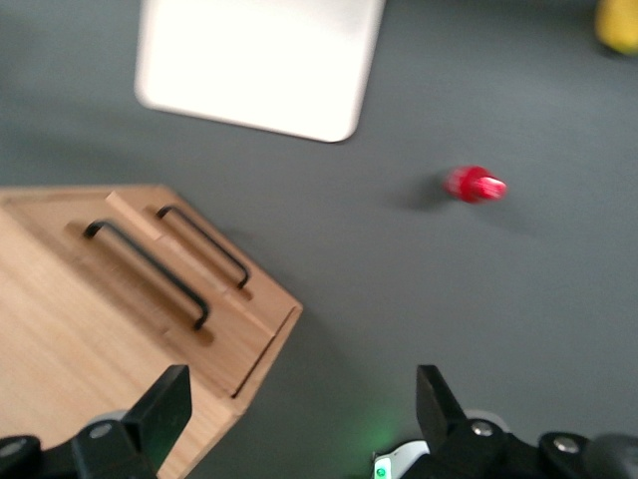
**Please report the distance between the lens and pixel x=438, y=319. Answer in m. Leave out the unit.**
0.680

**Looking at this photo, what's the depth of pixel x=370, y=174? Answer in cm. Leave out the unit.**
65.0

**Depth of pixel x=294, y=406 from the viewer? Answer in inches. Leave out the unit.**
29.3

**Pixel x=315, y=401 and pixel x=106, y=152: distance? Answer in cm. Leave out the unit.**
61.0

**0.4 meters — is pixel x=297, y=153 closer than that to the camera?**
No

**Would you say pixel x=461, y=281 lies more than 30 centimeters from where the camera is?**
Yes

